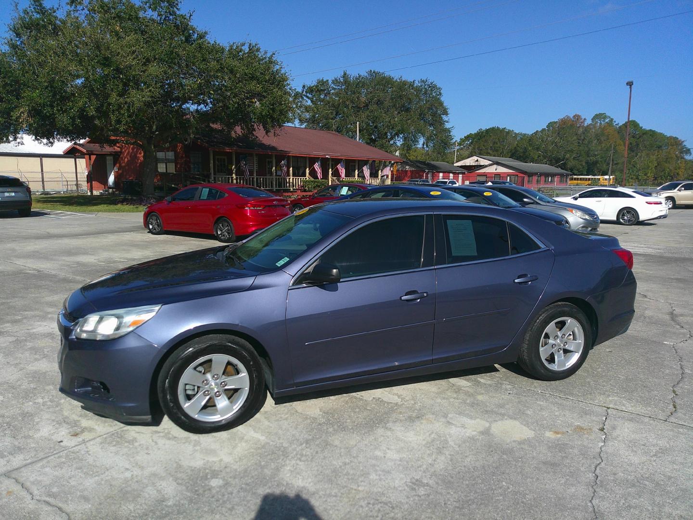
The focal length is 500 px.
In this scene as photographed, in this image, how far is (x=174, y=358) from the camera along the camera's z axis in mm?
3371

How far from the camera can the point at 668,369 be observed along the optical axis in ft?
16.0

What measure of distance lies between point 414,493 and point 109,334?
7.23ft

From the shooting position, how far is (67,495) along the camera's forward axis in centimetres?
292

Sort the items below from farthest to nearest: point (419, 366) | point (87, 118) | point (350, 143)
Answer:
point (350, 143), point (87, 118), point (419, 366)

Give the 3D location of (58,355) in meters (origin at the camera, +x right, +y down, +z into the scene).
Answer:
(-2.09, 0.69, 3.65)

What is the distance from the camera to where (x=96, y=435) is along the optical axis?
3580 mm

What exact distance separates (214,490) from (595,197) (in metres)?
21.3

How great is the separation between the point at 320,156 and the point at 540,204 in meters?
24.1

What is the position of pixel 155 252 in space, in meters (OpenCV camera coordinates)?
(-4.39, -0.17, 11.53)

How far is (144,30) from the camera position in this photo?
952 inches

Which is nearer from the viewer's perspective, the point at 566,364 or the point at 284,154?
the point at 566,364

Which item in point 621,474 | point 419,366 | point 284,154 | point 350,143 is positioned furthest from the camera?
point 350,143

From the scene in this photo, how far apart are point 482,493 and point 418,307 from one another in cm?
138

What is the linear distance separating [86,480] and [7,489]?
42cm

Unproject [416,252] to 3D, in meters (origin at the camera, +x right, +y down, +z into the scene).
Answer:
(0.56, -0.06, 4.04)

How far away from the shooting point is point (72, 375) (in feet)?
11.4

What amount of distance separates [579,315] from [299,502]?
298cm

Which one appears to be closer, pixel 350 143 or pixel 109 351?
pixel 109 351

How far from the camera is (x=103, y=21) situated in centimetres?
2330

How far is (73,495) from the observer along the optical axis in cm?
291

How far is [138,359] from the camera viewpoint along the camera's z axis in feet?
10.8

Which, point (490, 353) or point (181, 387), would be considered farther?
point (490, 353)
